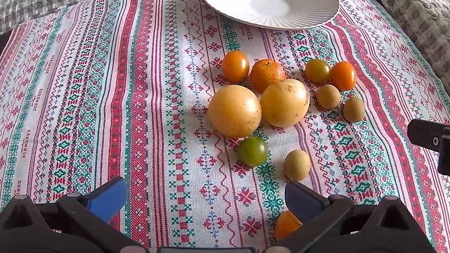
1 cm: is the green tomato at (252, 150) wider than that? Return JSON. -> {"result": true}
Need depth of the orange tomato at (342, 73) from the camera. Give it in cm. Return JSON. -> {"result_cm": 25.3}
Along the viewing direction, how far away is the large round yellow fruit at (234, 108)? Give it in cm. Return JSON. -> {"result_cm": 21.9}
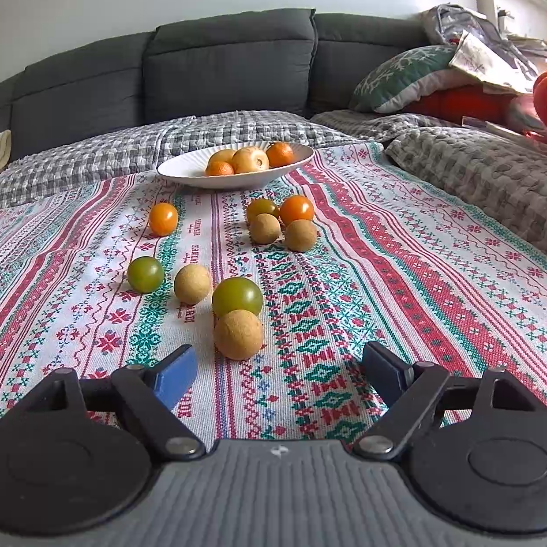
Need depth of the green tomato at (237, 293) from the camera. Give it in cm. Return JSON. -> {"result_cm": 18.3}
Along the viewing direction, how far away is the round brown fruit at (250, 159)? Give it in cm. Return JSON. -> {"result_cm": 40.1}
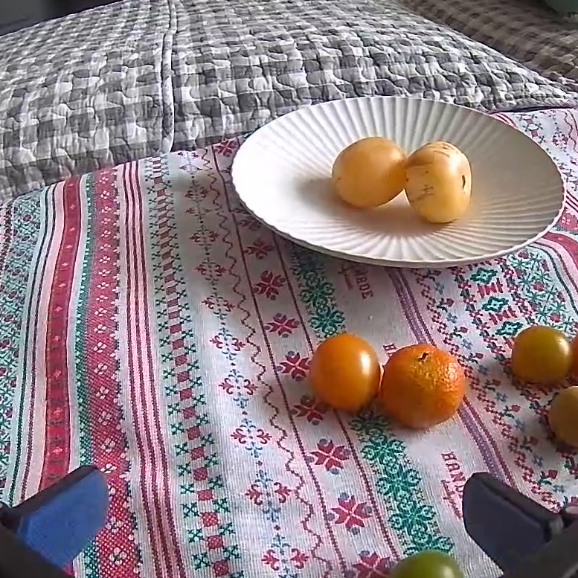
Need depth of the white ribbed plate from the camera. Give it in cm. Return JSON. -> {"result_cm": 36.9}
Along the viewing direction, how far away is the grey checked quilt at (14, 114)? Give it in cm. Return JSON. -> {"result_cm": 41.3}
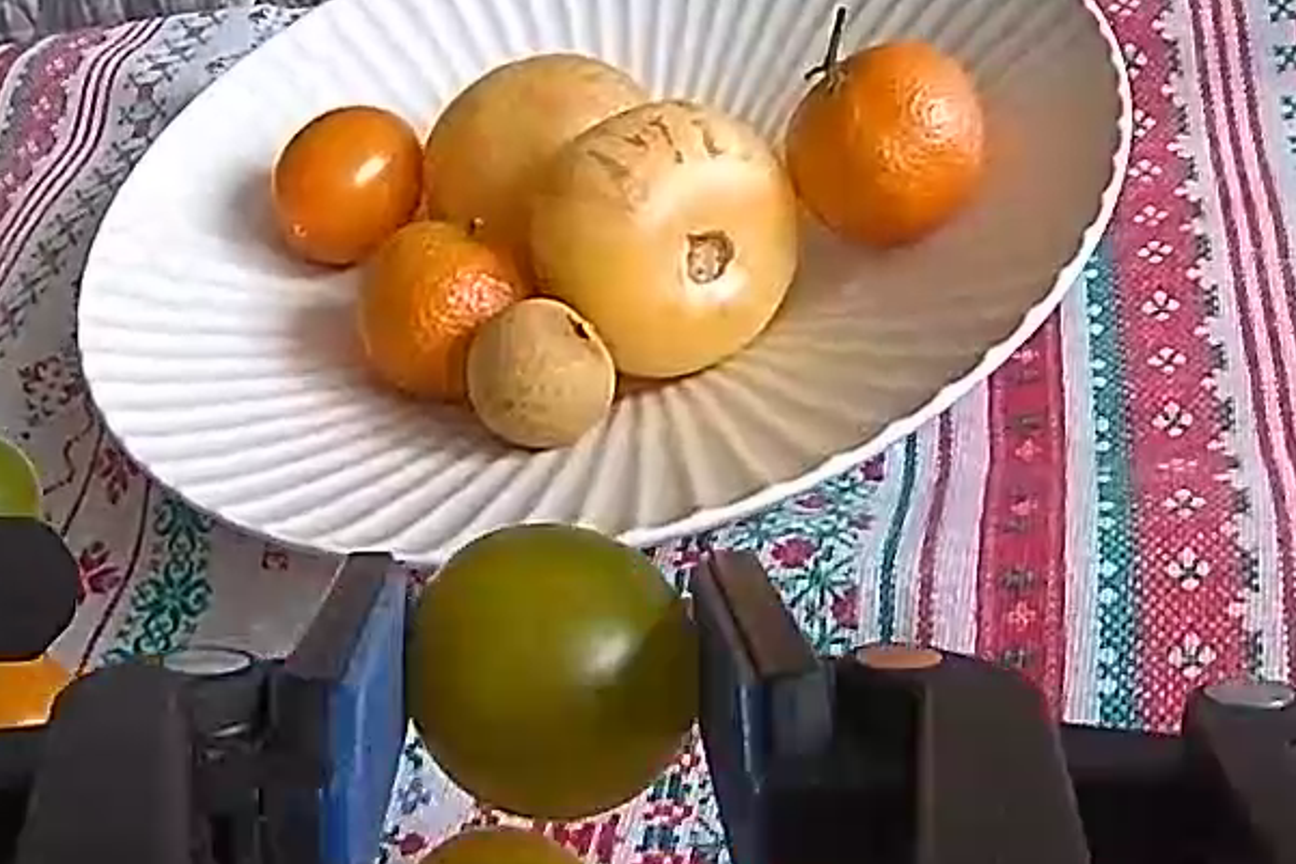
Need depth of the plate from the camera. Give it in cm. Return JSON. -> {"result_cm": 32.0}
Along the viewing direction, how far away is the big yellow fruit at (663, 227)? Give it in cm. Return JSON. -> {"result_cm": 28.9}
